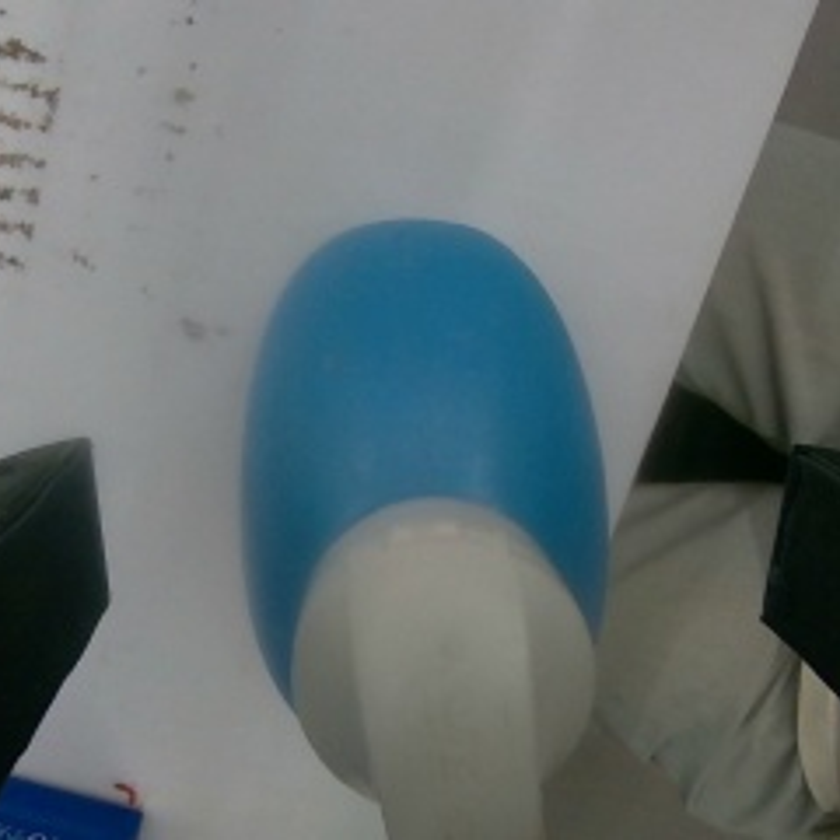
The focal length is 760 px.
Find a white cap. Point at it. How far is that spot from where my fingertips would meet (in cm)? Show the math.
Where the fingertips would meet: at (422, 470), depth ≈ 11.4 cm
White cap: at (442, 638), depth ≈ 7.5 cm
Forward = object depth - fingertip depth = 7.5 - 11.4 = -3.9 cm
Right of the fingertips ≈ -0.1 cm
Down from the fingertips ≈ 1.4 cm
Straight-line distance = sqrt(forward^2 + right^2 + down^2) = sqrt((-3.9)^2 + (-0.1)^2 + 1.4^2) = 4.1 cm
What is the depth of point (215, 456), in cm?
27.0
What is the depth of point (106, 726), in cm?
29.5
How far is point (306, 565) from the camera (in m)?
0.094
